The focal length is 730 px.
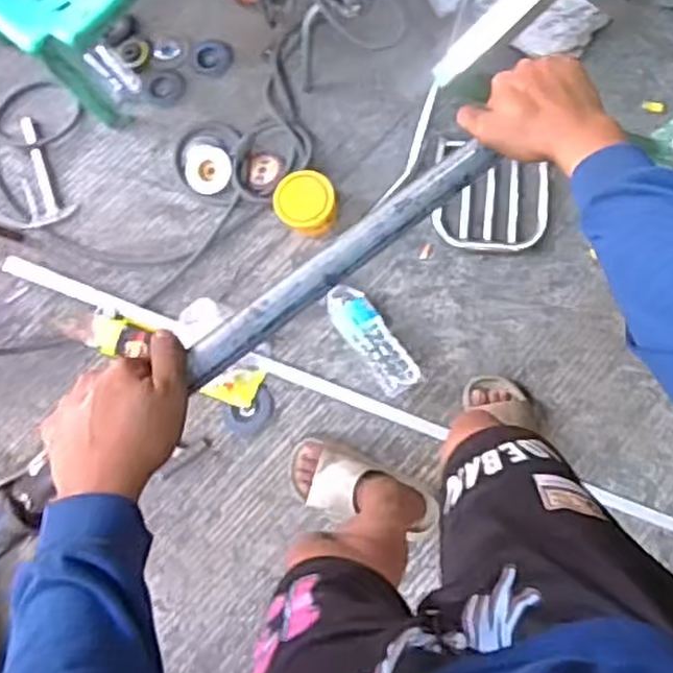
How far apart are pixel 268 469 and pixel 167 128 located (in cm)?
75.7

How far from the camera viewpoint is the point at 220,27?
5.457ft

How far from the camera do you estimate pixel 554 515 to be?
66.0 cm

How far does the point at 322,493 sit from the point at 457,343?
37.4cm

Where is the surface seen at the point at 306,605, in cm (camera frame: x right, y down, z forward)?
(-2.1, 25.2, 77.1)

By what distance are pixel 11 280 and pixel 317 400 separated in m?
0.688

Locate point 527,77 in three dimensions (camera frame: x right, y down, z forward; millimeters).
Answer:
(158, -214, 570)

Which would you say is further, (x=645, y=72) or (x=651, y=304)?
(x=645, y=72)

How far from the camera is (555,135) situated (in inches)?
21.13

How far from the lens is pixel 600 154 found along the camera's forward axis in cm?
49.5

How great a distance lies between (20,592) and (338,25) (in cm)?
112.1

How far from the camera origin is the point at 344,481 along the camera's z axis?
140.4cm

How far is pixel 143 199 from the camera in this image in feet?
5.368

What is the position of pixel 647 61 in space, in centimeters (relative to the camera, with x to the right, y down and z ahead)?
(69.1, -60.9, 148.0)

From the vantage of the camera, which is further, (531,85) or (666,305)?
(531,85)

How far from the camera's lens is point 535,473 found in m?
0.723

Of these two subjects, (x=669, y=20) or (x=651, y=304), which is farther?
(x=669, y=20)

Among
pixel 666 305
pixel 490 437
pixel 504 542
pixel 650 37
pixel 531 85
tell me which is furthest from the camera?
pixel 650 37

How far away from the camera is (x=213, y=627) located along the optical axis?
149.2 centimetres

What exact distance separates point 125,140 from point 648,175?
1405 millimetres

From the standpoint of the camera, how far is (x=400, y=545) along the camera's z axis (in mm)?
1116

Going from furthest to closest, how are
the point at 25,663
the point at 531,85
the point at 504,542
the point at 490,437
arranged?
the point at 490,437 → the point at 504,542 → the point at 531,85 → the point at 25,663

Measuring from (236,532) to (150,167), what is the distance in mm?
772
